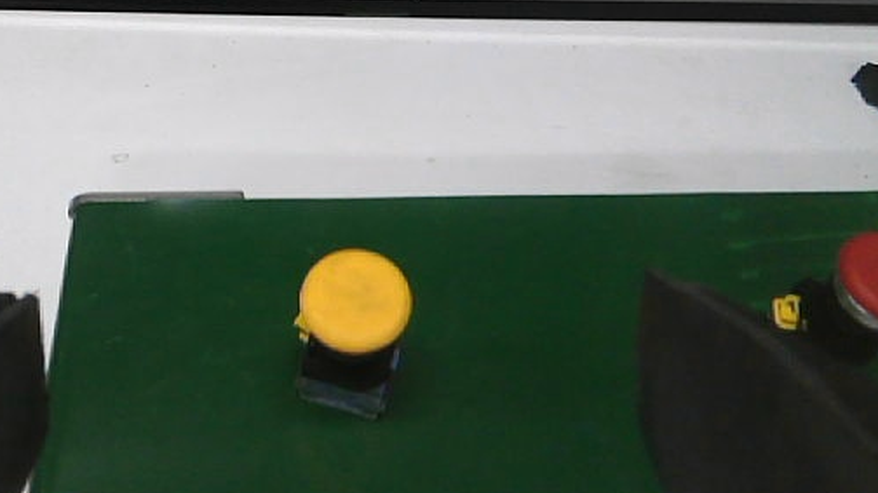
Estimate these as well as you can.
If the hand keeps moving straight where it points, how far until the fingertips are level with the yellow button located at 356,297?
172 mm
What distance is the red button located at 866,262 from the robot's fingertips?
287 mm
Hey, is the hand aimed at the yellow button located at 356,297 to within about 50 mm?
no
